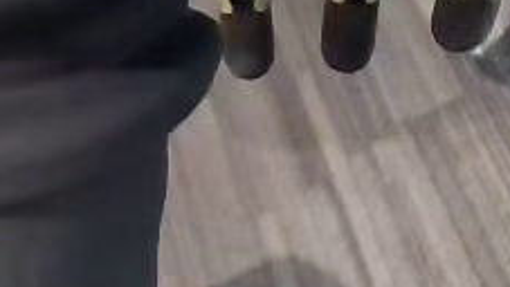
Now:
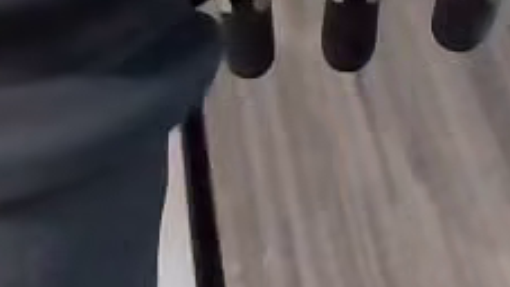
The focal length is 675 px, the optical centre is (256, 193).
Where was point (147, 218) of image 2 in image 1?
on the gripper
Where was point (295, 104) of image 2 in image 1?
hidden
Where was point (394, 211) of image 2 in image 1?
hidden
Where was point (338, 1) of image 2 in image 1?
on the gripper
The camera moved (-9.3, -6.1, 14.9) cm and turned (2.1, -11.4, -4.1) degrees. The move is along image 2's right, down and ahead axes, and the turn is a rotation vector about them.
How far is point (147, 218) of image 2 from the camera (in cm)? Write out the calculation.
Same point in image 1: it moves with the camera, so can't triangulate
Depth ≈ 6.5 cm
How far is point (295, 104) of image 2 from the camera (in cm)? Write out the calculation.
Same point in image 1: hidden, so can't triangulate
Depth ≈ 81.9 cm
